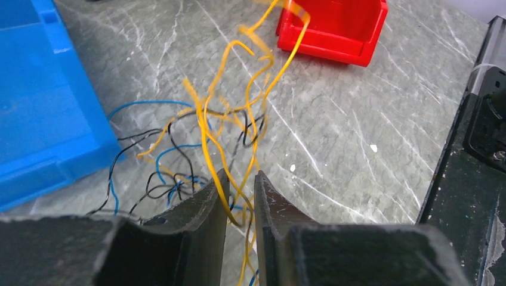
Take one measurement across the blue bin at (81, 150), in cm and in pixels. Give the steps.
Real size ≈ 12.2 cm
Edges: (60, 16), (60, 187)
Size in the image = 187 − 16 = 171 px
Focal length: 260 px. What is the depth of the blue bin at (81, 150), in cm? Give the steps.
Distance from the camera = focal length × real size / size in the image = 260 × 12.2 / 171 = 18.5 cm
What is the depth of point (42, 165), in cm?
17.2
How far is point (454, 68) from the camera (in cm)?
40.3
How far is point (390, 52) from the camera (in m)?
0.394
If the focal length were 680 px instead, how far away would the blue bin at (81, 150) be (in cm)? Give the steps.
Distance from the camera = focal length × real size / size in the image = 680 × 12.2 / 171 = 48.5 cm
